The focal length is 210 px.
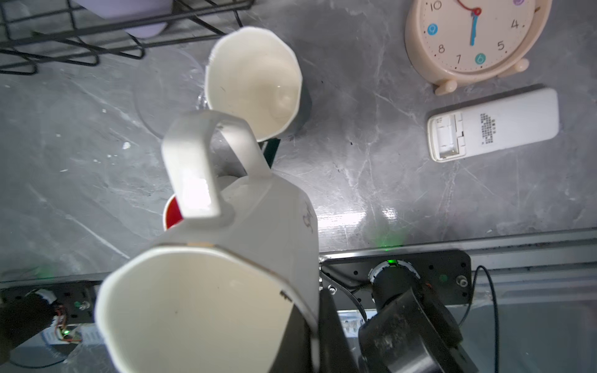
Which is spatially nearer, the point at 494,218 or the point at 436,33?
the point at 436,33

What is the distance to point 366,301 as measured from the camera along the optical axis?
29.9cm

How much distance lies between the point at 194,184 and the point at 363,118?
239 mm

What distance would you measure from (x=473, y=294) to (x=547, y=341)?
131mm

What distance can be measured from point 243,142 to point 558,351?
1.575 ft

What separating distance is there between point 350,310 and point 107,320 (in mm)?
303

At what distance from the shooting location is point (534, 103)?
23.0 cm

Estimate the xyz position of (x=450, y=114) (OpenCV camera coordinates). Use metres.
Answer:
(0.161, -0.072, 0.245)

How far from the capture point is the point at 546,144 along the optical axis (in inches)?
9.83

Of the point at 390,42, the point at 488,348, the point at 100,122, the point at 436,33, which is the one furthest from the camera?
the point at 100,122

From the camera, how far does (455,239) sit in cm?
28.3

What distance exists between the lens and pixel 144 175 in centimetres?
32.4

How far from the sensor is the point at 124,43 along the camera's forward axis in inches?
11.46

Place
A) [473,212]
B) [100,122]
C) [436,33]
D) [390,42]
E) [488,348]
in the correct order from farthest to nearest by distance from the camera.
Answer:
[100,122]
[488,348]
[473,212]
[390,42]
[436,33]

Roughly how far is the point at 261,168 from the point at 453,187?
10.17 inches

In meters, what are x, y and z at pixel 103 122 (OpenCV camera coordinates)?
(-0.317, -0.082, 0.317)

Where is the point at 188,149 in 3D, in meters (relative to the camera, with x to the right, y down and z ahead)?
(-0.040, -0.009, 0.068)

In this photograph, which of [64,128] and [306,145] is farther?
[64,128]

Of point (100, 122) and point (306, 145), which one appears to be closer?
point (306, 145)

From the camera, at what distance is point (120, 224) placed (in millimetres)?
344

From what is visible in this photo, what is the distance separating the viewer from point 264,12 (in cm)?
26.4

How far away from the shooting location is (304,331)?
0.218 ft
